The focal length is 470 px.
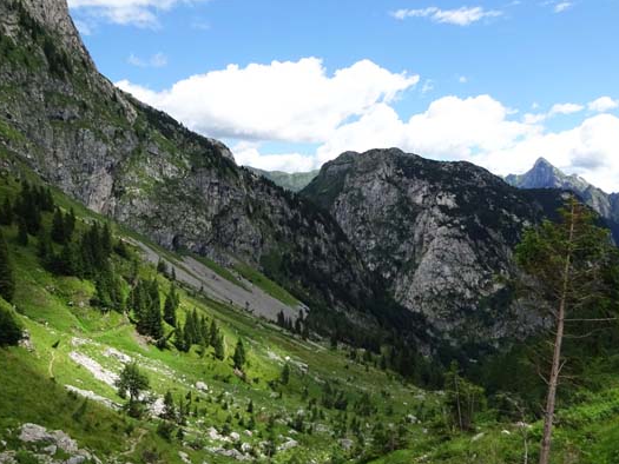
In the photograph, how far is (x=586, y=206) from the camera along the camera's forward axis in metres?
17.5

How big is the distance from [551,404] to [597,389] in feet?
90.2

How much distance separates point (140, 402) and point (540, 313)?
4201 cm

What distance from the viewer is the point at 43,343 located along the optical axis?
5065cm

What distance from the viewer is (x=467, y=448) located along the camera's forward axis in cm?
2577

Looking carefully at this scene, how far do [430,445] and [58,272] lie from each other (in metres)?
65.3

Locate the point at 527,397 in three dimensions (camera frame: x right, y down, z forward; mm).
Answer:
(34804, 26387, 73798)

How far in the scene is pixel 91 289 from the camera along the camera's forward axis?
7703cm

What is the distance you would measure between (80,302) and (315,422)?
40.2m

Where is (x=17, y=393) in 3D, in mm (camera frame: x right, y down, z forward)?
(-19537, 10860, 32231)

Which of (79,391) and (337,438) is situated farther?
(337,438)

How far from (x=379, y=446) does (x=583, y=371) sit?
1902 centimetres

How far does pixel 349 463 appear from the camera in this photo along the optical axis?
115ft

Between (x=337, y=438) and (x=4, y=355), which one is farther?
(x=337, y=438)

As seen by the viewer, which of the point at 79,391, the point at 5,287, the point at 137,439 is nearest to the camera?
the point at 137,439

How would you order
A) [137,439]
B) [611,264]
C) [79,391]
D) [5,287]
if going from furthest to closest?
[5,287] > [79,391] > [137,439] > [611,264]

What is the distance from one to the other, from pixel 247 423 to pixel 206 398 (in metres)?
7.18

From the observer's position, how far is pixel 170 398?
51.1 m

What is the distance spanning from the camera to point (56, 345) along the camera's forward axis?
170 feet

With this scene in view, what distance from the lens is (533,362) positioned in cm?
1912

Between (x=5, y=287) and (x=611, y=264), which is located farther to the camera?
(x=5, y=287)

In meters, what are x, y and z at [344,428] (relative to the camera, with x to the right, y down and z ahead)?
(5.57, 30.46, 72.89)

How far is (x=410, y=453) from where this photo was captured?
30150 millimetres
